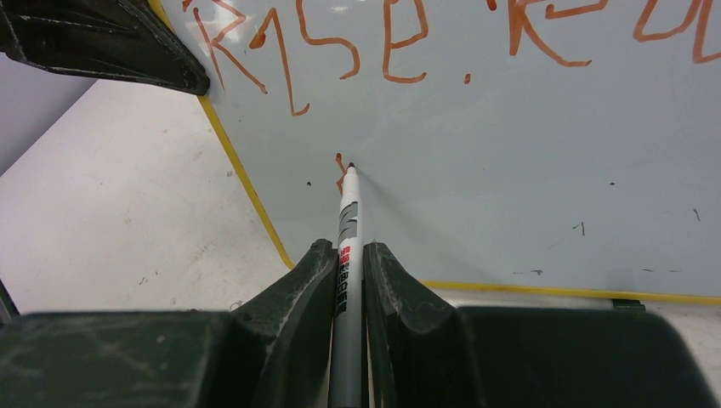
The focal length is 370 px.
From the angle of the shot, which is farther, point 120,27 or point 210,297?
point 210,297

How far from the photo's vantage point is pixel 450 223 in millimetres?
209

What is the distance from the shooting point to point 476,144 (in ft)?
0.564

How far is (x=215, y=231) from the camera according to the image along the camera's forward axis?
0.353m

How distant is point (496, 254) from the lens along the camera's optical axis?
0.707 feet

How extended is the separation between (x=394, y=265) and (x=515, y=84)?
0.309 feet

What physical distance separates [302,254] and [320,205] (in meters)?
0.052

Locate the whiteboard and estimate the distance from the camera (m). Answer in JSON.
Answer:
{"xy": [527, 170], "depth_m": 0.174}

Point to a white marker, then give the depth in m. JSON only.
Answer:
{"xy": [349, 208], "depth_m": 0.158}

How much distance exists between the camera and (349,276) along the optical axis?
12.2 cm

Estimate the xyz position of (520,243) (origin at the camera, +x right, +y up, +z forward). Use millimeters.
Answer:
(91, -22, 205)

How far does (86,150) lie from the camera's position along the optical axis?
0.483 meters

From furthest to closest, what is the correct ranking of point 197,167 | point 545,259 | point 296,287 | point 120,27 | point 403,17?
point 197,167
point 545,259
point 120,27
point 403,17
point 296,287

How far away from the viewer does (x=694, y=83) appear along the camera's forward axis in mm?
132

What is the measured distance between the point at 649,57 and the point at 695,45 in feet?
0.042

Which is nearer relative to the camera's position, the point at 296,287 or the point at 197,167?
the point at 296,287

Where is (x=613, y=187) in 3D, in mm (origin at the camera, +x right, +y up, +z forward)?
(117, 7, 167)

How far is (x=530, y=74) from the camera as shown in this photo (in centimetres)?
14.6

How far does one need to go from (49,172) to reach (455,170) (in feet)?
1.801
